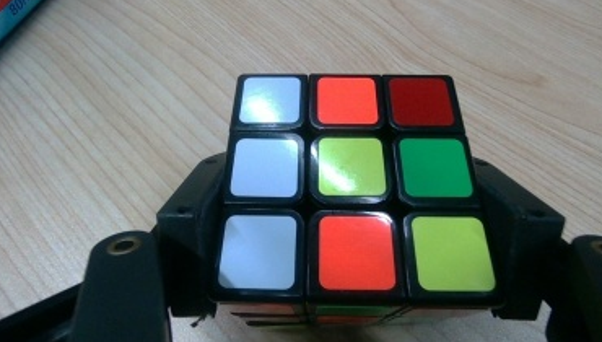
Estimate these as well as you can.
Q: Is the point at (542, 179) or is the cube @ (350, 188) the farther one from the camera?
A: the point at (542, 179)
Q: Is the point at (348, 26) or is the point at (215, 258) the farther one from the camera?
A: the point at (348, 26)
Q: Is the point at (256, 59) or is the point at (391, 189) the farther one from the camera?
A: the point at (256, 59)
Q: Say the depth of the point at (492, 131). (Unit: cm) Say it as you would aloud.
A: fifteen centimetres
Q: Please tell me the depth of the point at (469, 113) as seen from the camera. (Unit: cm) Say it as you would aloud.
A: fifteen centimetres
